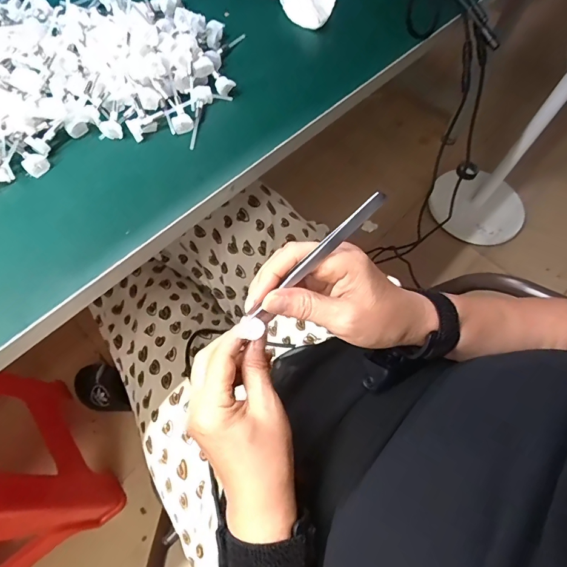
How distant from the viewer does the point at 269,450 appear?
255mm

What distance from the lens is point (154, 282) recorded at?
0.530 m

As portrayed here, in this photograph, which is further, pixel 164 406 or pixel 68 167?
pixel 164 406

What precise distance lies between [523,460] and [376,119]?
1.273m

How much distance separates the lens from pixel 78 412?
3.025 feet

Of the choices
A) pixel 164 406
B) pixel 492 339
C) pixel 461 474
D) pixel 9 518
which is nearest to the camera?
pixel 461 474

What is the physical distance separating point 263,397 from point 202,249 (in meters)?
0.282

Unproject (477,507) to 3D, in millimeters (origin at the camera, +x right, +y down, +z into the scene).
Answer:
(111, 129, 218)

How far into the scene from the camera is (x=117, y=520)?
32.77 inches

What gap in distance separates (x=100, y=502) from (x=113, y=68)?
2.576ft

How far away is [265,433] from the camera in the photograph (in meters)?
0.259

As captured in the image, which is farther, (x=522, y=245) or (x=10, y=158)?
(x=522, y=245)

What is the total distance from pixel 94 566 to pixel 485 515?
91.6cm

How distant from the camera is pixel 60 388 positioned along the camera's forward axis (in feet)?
3.008

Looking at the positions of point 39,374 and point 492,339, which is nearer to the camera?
point 492,339

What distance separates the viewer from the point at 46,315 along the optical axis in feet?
0.925

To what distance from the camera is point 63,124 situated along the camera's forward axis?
348mm

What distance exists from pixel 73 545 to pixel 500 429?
944 millimetres

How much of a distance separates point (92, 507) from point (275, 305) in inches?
28.94

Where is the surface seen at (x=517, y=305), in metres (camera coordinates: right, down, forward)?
(0.209, 0.020, 0.339)

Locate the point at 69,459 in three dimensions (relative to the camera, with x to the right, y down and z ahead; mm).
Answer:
(-425, 349, 753)

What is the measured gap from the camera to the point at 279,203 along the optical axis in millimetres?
524

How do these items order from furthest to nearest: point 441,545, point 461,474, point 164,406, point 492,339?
point 164,406
point 492,339
point 461,474
point 441,545
